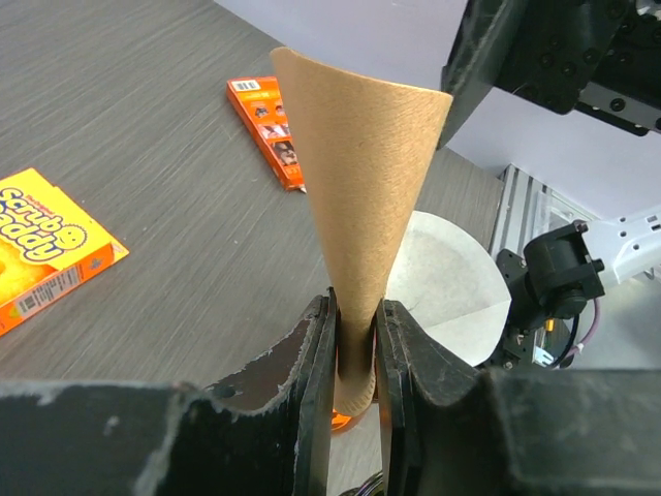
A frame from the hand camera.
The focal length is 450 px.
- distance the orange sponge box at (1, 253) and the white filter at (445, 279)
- 348 mm.
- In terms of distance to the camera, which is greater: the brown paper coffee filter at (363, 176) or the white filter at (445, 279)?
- The white filter.
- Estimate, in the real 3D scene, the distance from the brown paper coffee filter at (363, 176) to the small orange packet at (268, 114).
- 527 mm.
